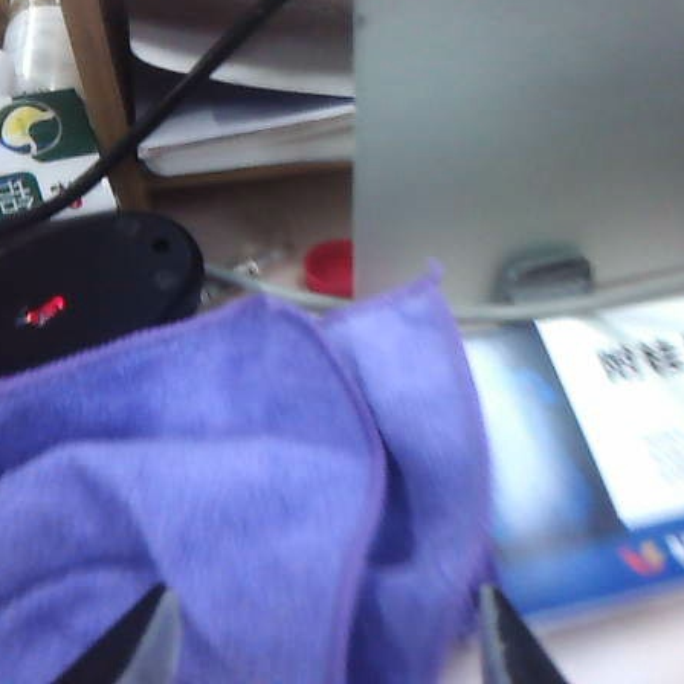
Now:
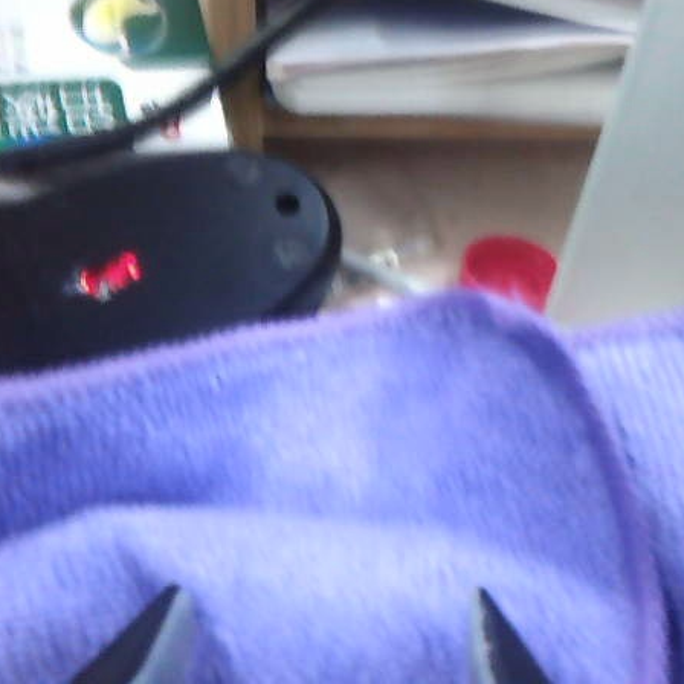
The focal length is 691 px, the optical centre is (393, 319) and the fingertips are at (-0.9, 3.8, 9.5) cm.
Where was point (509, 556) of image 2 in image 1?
[301, 441]
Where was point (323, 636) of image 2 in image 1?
[190, 495]
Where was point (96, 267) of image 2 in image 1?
[36, 305]
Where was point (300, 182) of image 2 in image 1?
[169, 229]
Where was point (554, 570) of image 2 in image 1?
[326, 444]
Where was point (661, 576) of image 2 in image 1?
[381, 437]
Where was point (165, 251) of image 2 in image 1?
[79, 288]
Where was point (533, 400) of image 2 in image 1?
[304, 354]
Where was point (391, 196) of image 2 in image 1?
[256, 218]
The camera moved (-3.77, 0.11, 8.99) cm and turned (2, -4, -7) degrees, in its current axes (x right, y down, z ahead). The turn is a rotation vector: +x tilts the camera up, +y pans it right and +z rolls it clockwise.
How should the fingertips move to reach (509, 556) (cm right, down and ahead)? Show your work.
Same point in image 1: (301, 441)
Lens distortion: small
Corrected for the turn = (301, 441) rotated by (-2, 4, 7) degrees = (334, 456)
Parallax in x = 334 − 509 = -175 px
Pixels from centre = 334 − 393 = -59 px
Depth = (focal length × move right − pixels from centre × move ahead) / parallax = (691 × (-3.77) − (-59) × 8.99) / (-175) = (-2605.07 − (-530.41)) / (-175) = -2074.66 / (-175) = 11.9 cm
Right of the camera = (x − centre x) × depth / focal length = (509 − 393) × 11.9 / 691 = 2.0 cm
Down from the camera = (y − centre y) × depth / focal length = (556 − 319) × 11.9 / 691 = 4.1 cm
Offset = (right, down, depth) − fingertips = (2.0, 4.1, 11.9) − (-0.9, 3.8, 9.5) = (2.9, 0.3, 2.4) cm
Between the fingers? no
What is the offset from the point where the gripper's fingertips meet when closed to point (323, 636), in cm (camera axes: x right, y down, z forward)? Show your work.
Same point in image 1: (190, 495)
Lens distortion: small
Corrected for the turn = (190, 495) rotated by (-2, 4, 7) degrees = (219, 494)
Parallax in y = 494 − 636 = -142 px
Pixels from centre = 494 − 319 = 175 px
Depth = (focal length × move down − pixels from centre × move ahead) / parallax = (691 × 0.11 − 175 × 8.99) / (-142) = (76.01 − 1573.25) / (-142) = -1497.24 / (-142) = 10.5 cm
Right of the camera = (x − centre x) × depth / focal length = (323 − 393) × 10.5 / 691 = -1.1 cm
Down from the camera = (y − centre y) × depth / focal length = (636 − 319) × 10.5 / 691 = 4.8 cm
Offset = (right, down, depth) − fingertips = (-1.1, 4.8, 10.5) − (-0.9, 3.8, 9.5) = (-0.2, 1.0, 1.0) cm
Between the fingers? maybe
